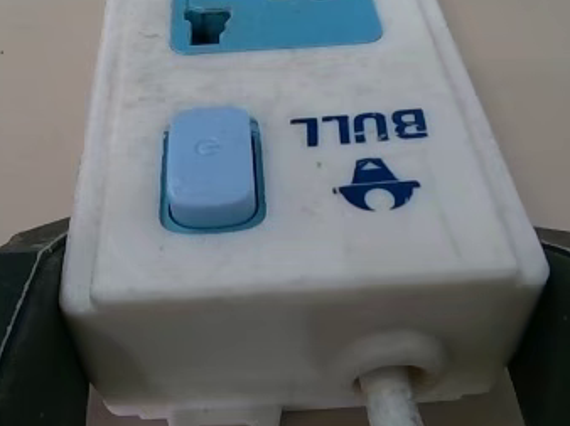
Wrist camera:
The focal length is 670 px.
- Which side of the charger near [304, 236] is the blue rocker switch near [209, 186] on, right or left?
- Left.
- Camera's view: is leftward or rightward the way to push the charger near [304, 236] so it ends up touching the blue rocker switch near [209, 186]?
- Leftward.
